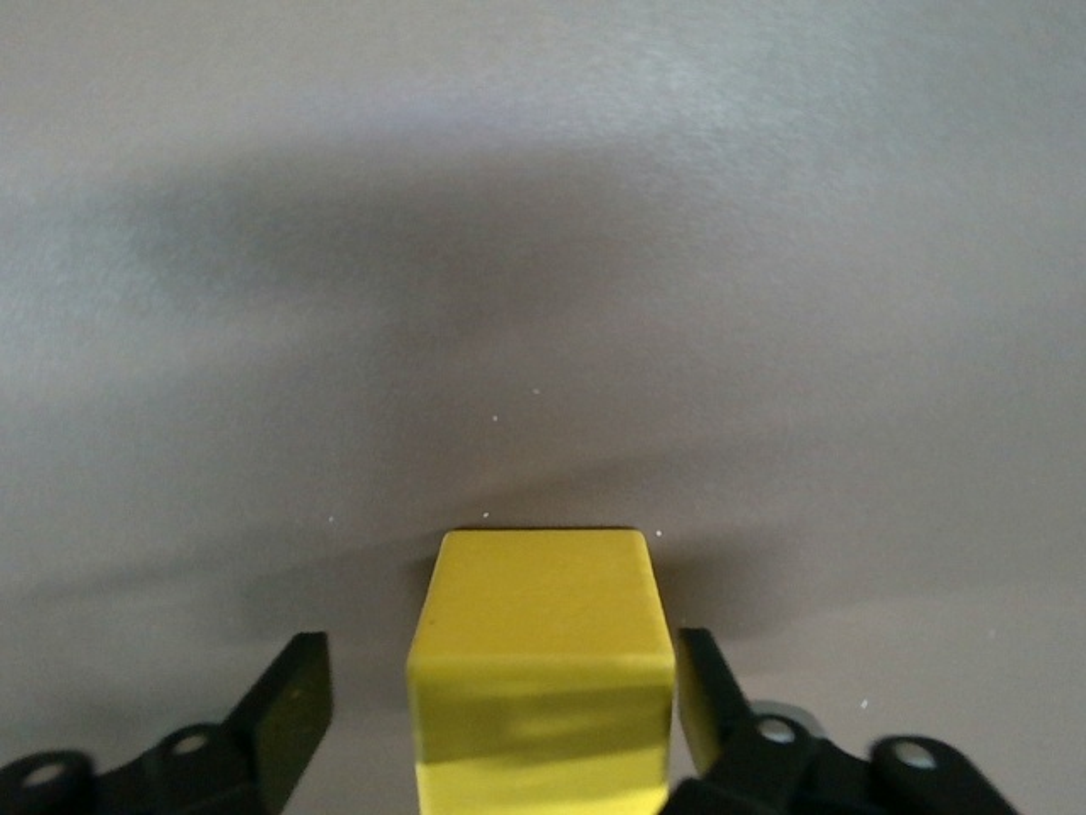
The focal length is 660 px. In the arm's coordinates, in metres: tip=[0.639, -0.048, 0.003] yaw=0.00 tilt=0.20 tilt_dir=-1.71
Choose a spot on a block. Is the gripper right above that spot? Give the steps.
Block: pixel (538, 652)
Where the gripper would land: (504, 649)
Offset right in the picture ≈ 0.010 m
Offset up in the picture ≈ 0.020 m
Picture right, in the arm's axes = (cos(yaw), sin(yaw)) = (cos(0.00), sin(0.00)) = (1.000, 0.000)
Picture up, in the arm's axes = (-sin(yaw), cos(yaw)) = (0.000, 1.000)
Move = offset right × picture right + offset up × picture up = 0.010 × (1.000, 0.000) + 0.020 × (0.000, 1.000) = (0.010, 0.020) m
New position = tip + move = (0.639, -0.048) + (0.010, 0.020) = (0.649, -0.028) m
Distance to move = √(0.010² + 0.020²) = 0.022 m
Lined up (within 0.02 m)? 0.022 ≥ 0.02, so no
